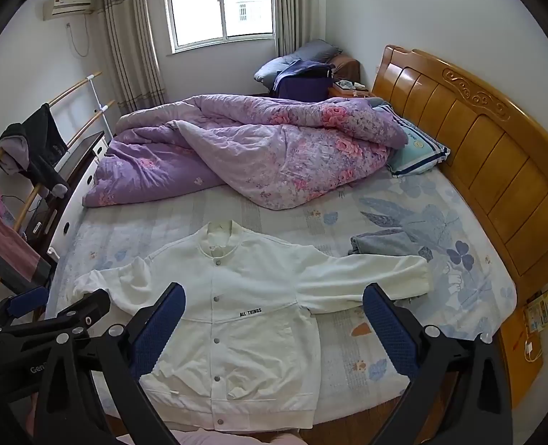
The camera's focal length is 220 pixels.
Does the gap between the lens and the white snap-button jacket at [237, 312] exceed 1 m? Format: JSON -> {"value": false}
Distance of the surface at [271, 52] from the lens (m)? Format: JSON -> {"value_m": 2.422}
Relative to the camera, is the surface at [123, 219] nearer than the surface at [133, 149]? Format: JSON -> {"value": true}
When you look at this photo, can you tell me which of the two, the surface at [209, 280] or the surface at [176, 167], is positioned farther away from the camera that took it? Format: JSON -> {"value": "surface at [176, 167]"}
Find the depth of the surface at [181, 181]. [m] Format: JSON -> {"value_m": 0.892}
Distance of the surface at [235, 60] from the lens (m)? Format: JSON -> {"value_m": 2.436}
Q: distance between the surface at [181, 181] and the white snap-button jacket at [237, 312] (m)? Format: JSON -> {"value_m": 0.605}
What is the direct line distance between the surface at [176, 167] and the surface at [123, 219] (m)? Format: JSON -> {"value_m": 0.348}
